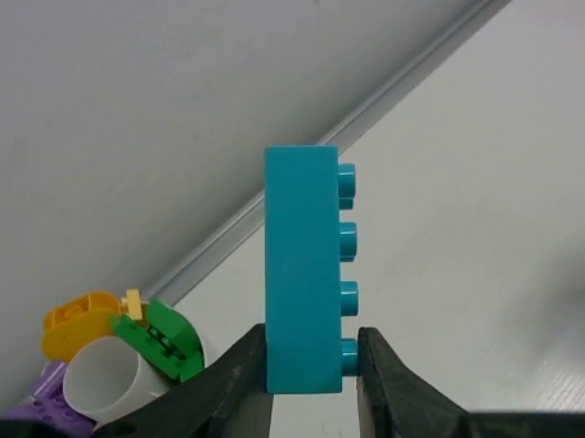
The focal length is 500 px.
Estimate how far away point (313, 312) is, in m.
0.12
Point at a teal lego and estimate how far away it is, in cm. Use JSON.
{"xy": [309, 298], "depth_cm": 12.5}
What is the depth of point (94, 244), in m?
0.52
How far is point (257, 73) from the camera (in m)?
0.55
